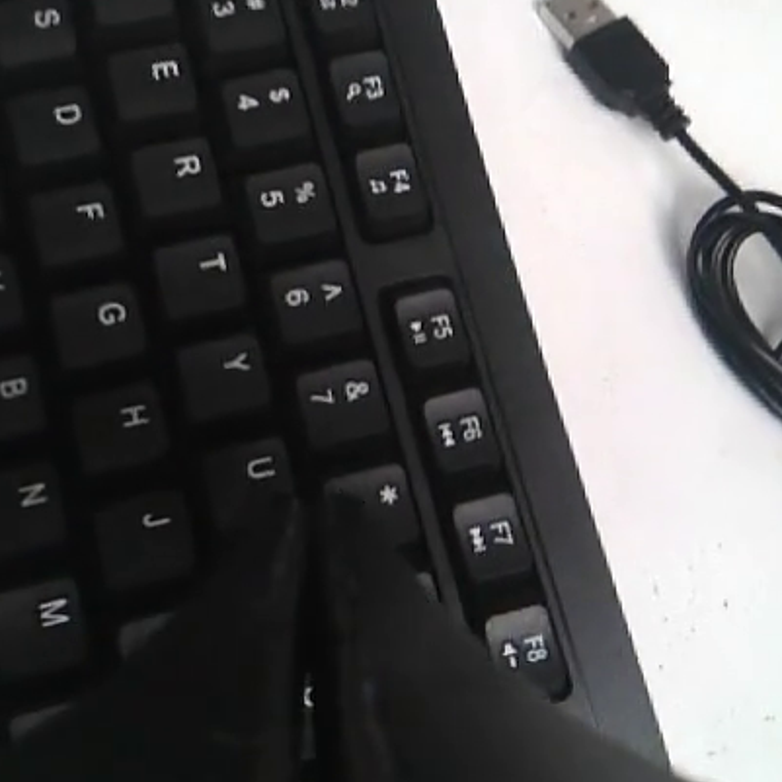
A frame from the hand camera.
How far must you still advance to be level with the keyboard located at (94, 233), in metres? 0.07 m forward.
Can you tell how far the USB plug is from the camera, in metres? Close to 0.21 m.
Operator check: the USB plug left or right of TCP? Looks like right.
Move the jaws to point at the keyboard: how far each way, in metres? Approximately 0.04 m left and 0.03 m up.
